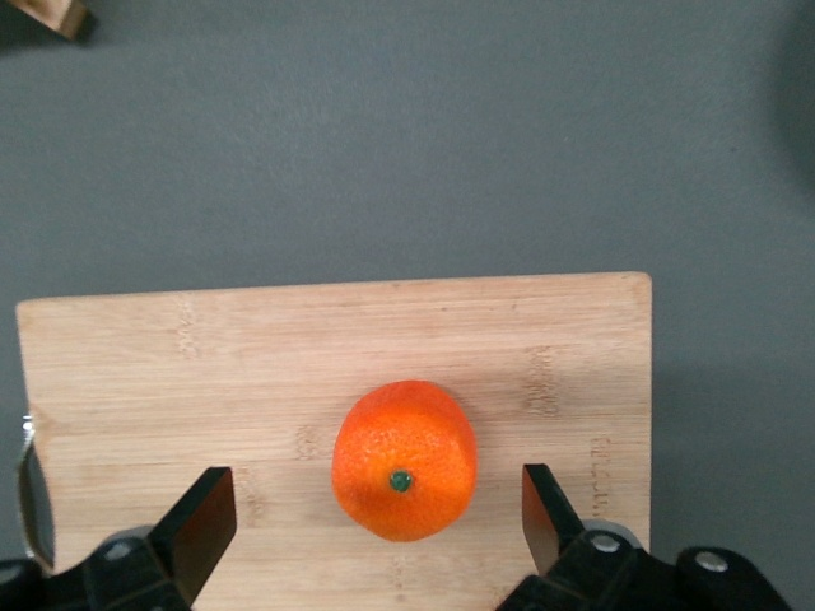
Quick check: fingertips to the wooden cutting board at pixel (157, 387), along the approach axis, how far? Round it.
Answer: Around 10 centimeters forward.
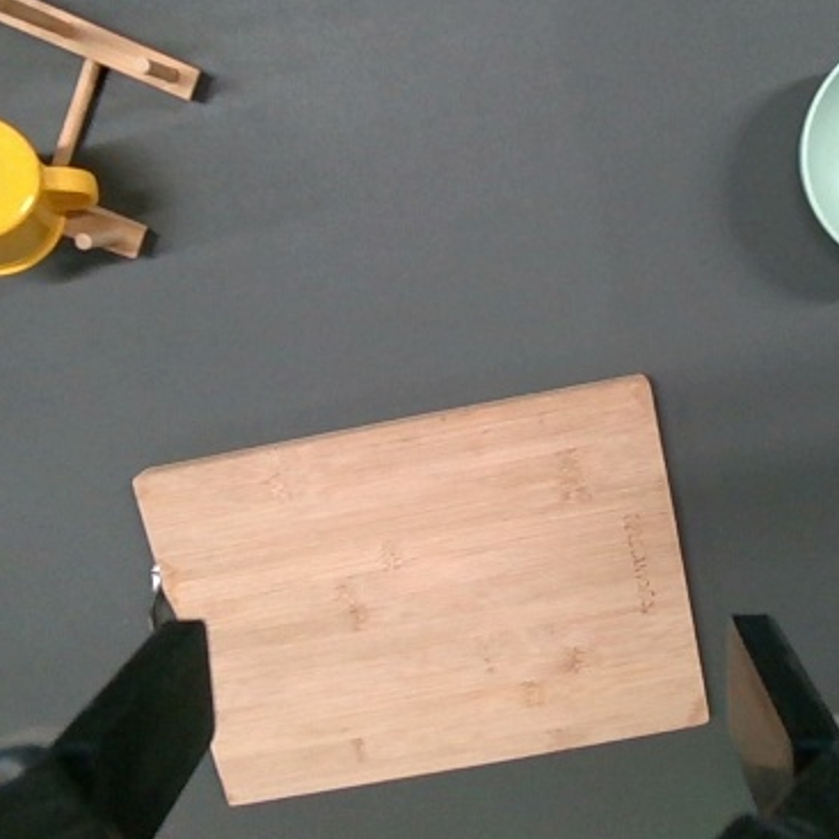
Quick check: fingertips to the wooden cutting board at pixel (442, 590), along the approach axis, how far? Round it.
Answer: Around 39 centimeters forward.
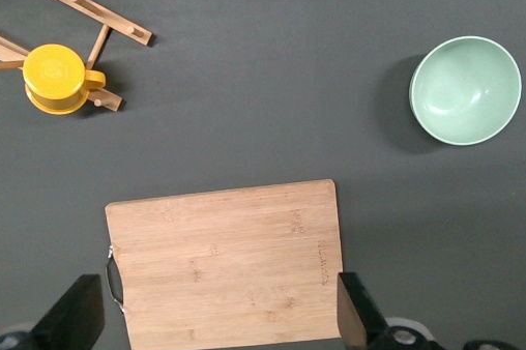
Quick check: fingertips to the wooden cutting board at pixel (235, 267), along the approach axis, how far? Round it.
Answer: Around 41 centimeters forward.
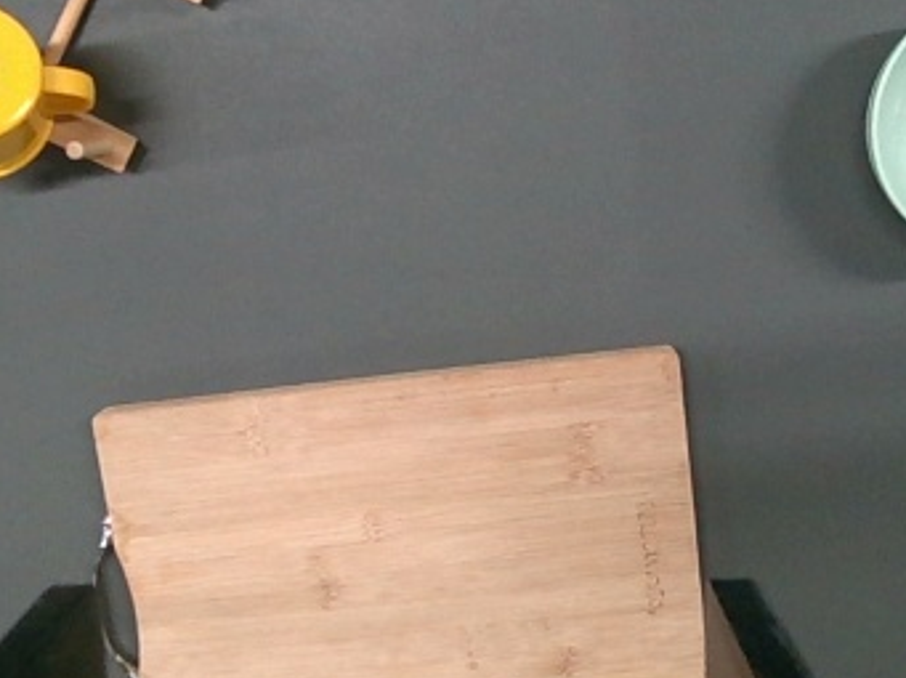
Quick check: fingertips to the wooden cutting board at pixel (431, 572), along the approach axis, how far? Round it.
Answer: Around 41 centimeters forward.
